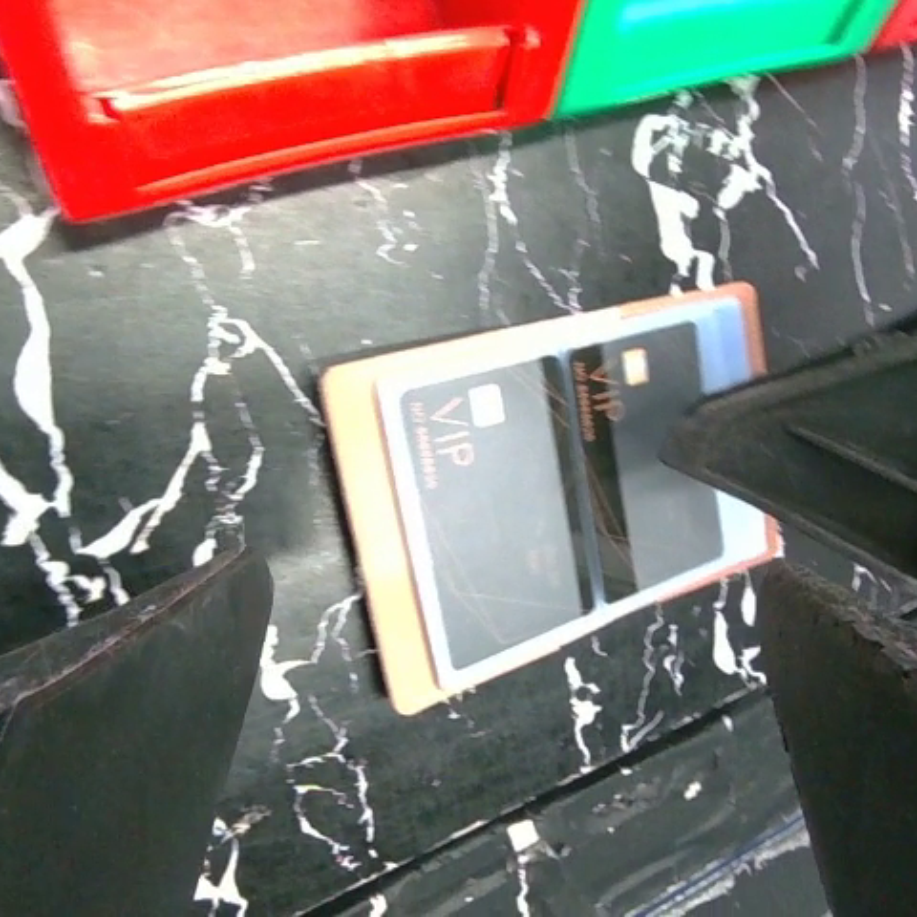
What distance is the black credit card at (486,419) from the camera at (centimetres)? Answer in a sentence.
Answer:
The estimated depth of the black credit card at (486,419) from the camera is 24 centimetres.
